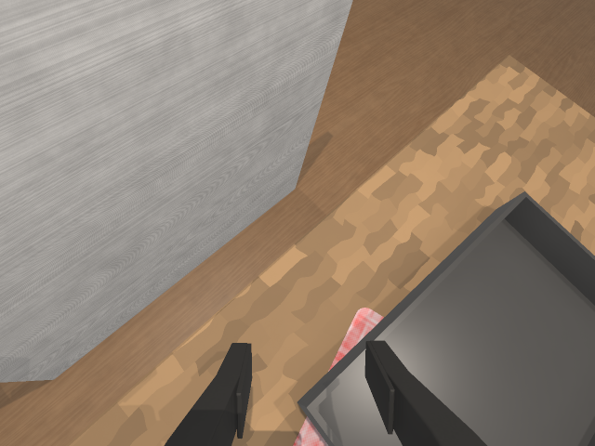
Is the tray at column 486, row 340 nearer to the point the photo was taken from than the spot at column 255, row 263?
yes
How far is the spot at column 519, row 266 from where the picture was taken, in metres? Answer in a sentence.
The z-distance from the camera to the spot at column 519, row 266 is 0.349 metres.
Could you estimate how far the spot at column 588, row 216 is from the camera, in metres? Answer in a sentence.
Seen from the camera, the spot at column 588, row 216 lies at a depth of 0.398 metres.
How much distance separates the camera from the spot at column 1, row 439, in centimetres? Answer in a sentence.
From the lens, the spot at column 1, row 439 is about 86.8 centimetres away.
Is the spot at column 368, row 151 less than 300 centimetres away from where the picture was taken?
yes
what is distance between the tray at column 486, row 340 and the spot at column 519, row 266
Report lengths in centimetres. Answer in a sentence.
Between the tray at column 486, row 340 and the spot at column 519, row 266, the distance is 9.5 centimetres.
